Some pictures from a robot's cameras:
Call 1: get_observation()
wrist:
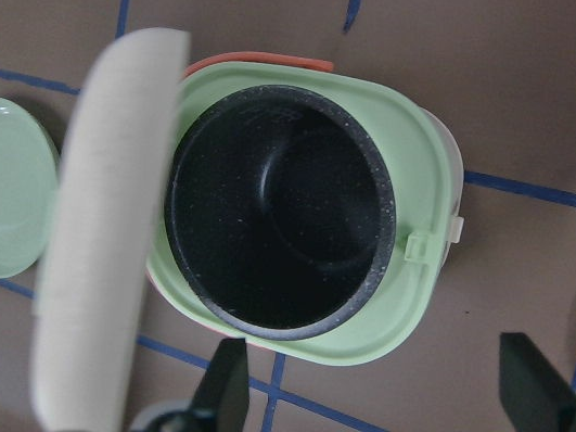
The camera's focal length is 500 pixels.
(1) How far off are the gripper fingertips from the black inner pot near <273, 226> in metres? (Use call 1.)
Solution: About 0.240 metres
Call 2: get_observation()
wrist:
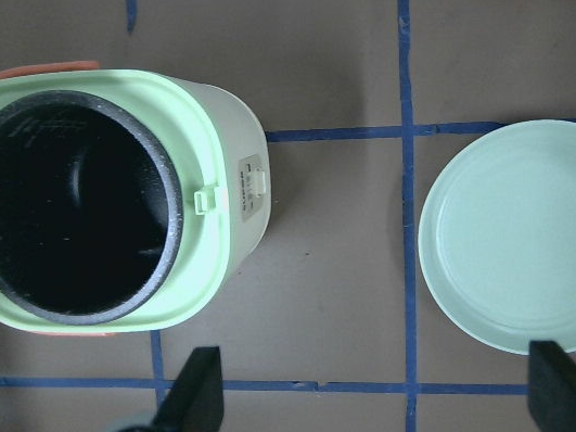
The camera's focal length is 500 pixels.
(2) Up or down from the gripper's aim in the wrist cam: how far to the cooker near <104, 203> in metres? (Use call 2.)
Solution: 0.009 metres up
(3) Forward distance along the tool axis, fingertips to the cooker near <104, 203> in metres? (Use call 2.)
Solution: About 0.255 metres
